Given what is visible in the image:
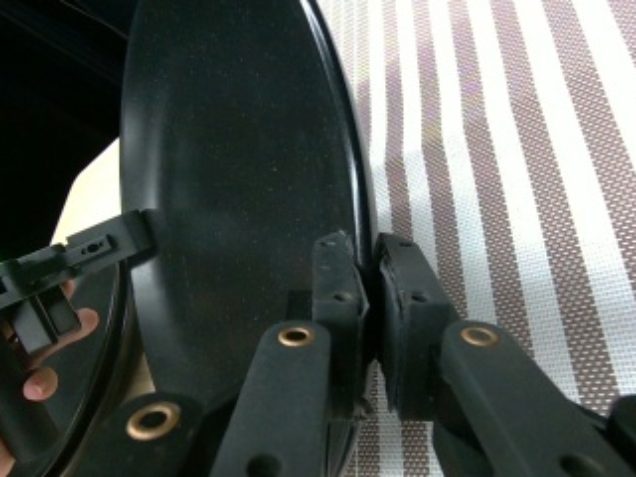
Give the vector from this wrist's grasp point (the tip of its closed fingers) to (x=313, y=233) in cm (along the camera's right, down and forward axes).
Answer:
(-1.2, -0.8, 4.2)

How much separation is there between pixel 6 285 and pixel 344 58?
0.246 metres

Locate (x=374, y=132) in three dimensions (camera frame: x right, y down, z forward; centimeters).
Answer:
(3.3, -6.3, 25.4)

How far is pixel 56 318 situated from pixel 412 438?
0.651 feet

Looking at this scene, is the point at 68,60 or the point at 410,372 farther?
the point at 68,60

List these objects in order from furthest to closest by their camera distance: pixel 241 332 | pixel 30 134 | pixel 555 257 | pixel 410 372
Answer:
pixel 30 134 → pixel 241 332 → pixel 555 257 → pixel 410 372

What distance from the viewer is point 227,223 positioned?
8.02 inches

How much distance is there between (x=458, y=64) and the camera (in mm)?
227

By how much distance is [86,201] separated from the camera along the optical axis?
646 mm

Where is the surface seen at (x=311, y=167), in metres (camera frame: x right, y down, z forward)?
(-0.002, -0.025, 0.152)

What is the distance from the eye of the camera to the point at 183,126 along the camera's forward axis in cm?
22.3

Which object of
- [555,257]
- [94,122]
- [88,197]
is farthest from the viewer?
[94,122]

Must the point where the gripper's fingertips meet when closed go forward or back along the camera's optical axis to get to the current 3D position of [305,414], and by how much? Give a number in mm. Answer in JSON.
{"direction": "back", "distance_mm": 58}

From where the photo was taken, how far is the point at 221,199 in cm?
20.6

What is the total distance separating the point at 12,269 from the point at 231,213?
0.115 meters

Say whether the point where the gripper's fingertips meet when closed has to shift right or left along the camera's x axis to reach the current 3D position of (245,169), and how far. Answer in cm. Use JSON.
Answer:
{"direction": "left", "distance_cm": 4.2}

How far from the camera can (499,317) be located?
0.165 metres

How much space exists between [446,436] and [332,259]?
0.040 metres

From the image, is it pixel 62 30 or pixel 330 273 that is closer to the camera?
pixel 330 273

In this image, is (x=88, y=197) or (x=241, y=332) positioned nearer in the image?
(x=241, y=332)

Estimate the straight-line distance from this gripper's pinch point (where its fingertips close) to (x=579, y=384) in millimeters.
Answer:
90

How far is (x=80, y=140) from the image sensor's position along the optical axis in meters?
1.728

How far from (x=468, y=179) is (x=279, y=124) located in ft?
0.298

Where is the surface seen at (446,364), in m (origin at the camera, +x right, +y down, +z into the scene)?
(0.020, 0.020, 0.069)

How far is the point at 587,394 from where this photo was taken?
0.137 metres

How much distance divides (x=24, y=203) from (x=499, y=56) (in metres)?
1.791

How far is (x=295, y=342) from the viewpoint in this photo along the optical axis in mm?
69
